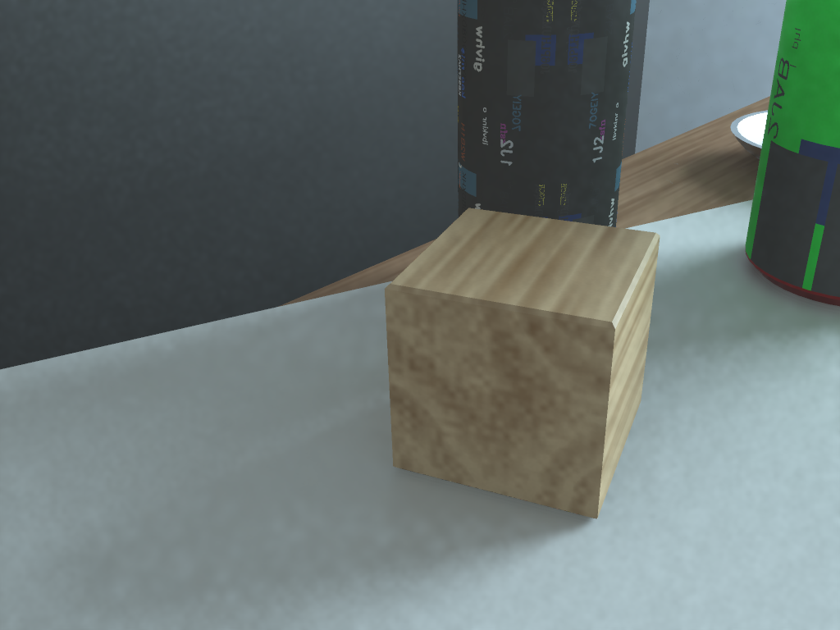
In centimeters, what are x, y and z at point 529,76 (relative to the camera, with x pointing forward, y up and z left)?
(23.9, 6.6, -3.0)

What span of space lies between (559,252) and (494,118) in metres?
0.070

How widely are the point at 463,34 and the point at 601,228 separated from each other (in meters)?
0.080

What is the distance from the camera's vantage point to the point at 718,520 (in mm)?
188

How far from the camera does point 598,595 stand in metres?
0.169

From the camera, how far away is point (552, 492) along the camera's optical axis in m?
0.189

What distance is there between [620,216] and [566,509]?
184mm

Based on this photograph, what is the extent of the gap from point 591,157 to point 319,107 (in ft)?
1.551

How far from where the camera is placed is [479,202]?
265 mm

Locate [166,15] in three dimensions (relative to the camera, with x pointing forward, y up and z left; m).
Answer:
(0.574, 0.200, 0.169)

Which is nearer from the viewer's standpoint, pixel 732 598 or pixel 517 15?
pixel 732 598

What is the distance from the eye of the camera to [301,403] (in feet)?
0.761

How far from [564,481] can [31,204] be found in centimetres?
47.0

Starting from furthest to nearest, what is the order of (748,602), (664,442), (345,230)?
(345,230)
(664,442)
(748,602)

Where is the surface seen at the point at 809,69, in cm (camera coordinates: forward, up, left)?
(25.1, 7.2, -11.4)

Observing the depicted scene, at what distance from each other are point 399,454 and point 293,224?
0.528 metres

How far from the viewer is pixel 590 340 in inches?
6.63

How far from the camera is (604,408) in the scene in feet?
0.572

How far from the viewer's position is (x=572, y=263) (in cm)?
19.0

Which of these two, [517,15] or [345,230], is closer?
[517,15]

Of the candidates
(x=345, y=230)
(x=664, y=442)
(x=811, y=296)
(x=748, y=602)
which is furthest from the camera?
(x=345, y=230)

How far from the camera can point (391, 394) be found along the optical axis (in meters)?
0.196
